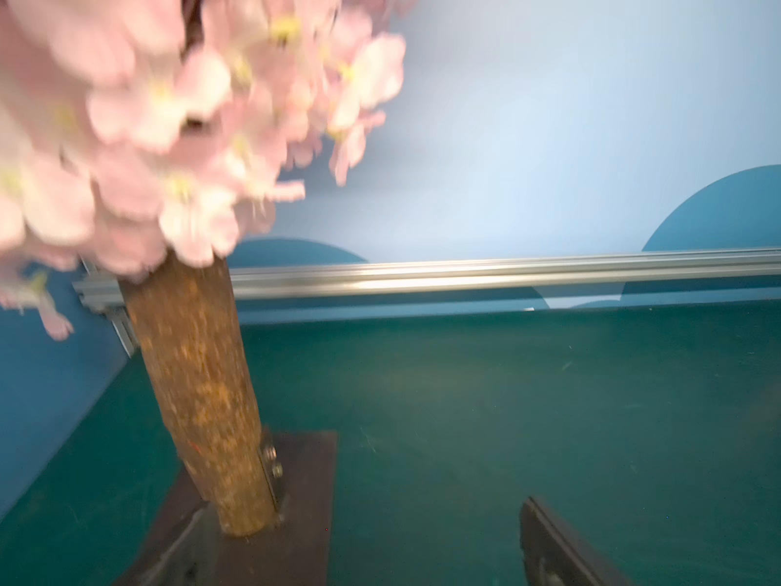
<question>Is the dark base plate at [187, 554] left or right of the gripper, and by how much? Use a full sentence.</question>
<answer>In the left-right direction, the dark base plate at [187, 554] is displaced from the claw by 1.6 in to the left.</answer>
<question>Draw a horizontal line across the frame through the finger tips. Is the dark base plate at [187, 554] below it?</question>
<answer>Yes.</answer>
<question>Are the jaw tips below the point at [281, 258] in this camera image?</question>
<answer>Yes.</answer>
